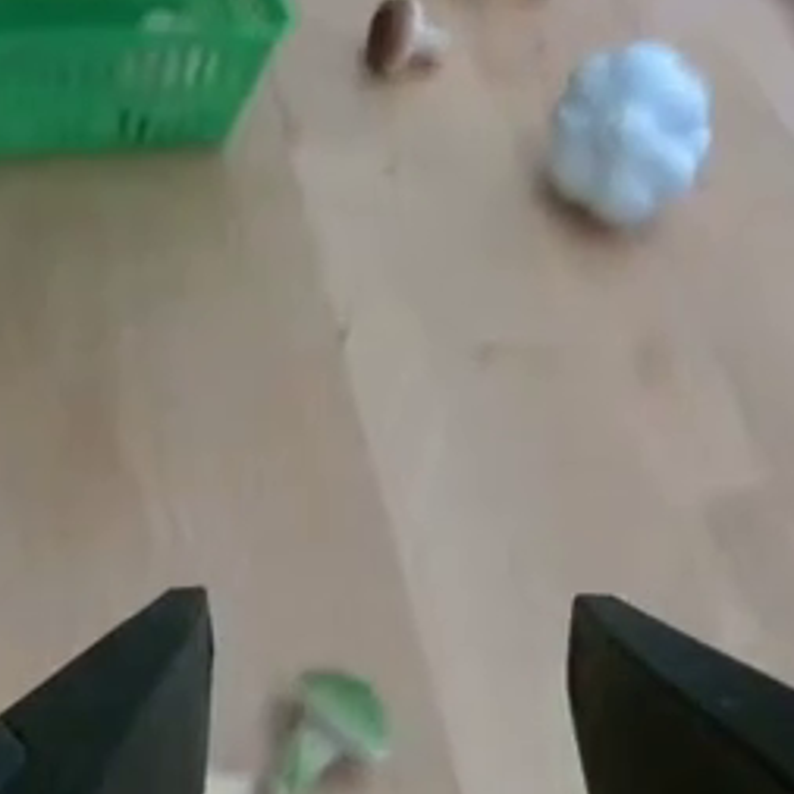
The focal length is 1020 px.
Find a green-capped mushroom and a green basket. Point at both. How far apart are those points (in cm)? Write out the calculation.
Green-capped mushroom: at (340, 732), depth: about 24.5 cm
Green basket: at (101, 61), depth: about 32.2 cm
Difference in the image plane: about 20.6 cm
Depth difference = 32.2 - 24.5 = 7.7 cm
Total distance = sqrt(difference in the image plane^2 + depth difference^2) = sqrt(20.6^2 + 7.7^2) = 22.0 cm
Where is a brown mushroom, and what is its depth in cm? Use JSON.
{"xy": [403, 42], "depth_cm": 40.8}
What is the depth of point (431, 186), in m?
0.388
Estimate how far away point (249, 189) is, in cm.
36.8
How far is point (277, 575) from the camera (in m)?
0.289
